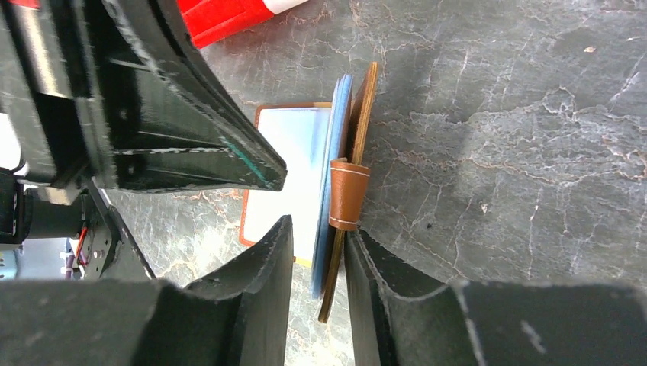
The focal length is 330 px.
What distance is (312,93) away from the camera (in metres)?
0.220

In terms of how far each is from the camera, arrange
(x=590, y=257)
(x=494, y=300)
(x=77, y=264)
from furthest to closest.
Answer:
(x=77, y=264) → (x=590, y=257) → (x=494, y=300)

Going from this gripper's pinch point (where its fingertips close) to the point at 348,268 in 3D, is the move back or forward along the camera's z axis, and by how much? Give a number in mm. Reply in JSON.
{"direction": "back", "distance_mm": 29}

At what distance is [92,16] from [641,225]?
0.204 meters

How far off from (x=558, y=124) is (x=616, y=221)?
43mm

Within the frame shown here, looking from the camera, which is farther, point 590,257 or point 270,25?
point 270,25

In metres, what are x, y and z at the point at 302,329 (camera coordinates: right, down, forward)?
(-0.012, 0.093, 0.210)

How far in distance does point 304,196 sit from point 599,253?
149mm

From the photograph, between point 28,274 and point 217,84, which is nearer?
point 217,84

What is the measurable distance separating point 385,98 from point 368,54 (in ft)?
0.103

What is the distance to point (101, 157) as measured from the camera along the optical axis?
139 millimetres

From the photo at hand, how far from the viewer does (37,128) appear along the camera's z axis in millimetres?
117

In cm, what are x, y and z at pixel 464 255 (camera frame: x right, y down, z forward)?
(6.7, 3.4, 15.5)

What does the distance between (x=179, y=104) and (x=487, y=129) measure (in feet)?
0.456

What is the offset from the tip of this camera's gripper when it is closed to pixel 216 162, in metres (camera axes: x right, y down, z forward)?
(-0.051, -0.028, 0.014)

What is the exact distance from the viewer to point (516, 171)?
0.474 ft

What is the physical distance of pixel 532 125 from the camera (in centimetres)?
14.2

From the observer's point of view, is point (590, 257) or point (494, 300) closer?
point (494, 300)

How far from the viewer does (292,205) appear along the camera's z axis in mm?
220

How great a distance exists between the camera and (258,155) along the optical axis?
162 millimetres

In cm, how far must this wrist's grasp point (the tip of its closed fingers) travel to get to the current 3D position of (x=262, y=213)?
9.9

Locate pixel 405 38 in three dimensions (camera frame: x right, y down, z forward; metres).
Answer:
(0.046, -0.080, 0.181)

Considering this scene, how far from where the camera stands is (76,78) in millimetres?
114

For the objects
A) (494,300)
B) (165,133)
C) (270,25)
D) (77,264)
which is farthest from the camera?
(77,264)

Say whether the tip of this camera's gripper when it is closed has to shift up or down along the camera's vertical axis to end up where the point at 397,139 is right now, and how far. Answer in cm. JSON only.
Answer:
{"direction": "up", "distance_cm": 4.1}

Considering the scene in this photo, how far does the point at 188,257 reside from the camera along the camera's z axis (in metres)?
0.295
